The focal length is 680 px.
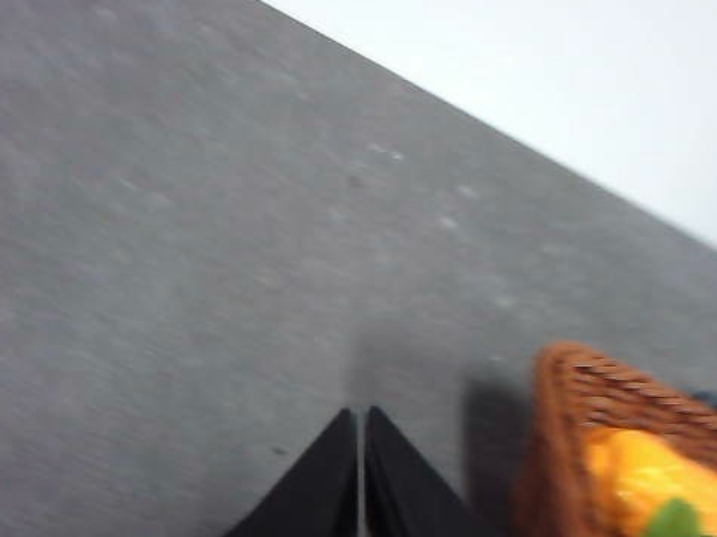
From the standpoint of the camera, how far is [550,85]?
72.8 centimetres

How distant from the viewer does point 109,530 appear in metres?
0.219

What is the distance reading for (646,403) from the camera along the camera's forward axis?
32.1 centimetres

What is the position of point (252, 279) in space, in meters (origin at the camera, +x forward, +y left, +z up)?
(0.348, 0.053, -0.006)

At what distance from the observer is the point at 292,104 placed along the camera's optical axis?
53.9 cm

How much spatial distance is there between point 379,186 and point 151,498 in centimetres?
31.4

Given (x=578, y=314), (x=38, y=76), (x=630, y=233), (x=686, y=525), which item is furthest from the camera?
(x=630, y=233)

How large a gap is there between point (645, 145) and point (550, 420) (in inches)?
22.94

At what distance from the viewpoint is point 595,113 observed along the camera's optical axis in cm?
74.0

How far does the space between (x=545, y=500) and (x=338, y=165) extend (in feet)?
0.995

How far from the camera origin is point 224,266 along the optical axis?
345 mm

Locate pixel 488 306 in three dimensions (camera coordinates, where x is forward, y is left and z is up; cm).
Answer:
(44.2, -8.4, -2.5)

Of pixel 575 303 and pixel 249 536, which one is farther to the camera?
pixel 575 303

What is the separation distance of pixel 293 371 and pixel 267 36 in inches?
16.31

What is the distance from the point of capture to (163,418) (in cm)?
26.0

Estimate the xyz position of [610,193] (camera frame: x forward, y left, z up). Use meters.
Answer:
(0.779, -0.288, 0.085)

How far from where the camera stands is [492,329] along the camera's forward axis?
0.423 meters

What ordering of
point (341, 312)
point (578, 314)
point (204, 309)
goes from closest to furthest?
point (204, 309) < point (341, 312) < point (578, 314)

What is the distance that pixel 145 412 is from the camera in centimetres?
25.8

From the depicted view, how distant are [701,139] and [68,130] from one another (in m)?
0.649

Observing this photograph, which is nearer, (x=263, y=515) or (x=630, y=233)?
(x=263, y=515)

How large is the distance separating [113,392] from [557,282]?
0.362 metres
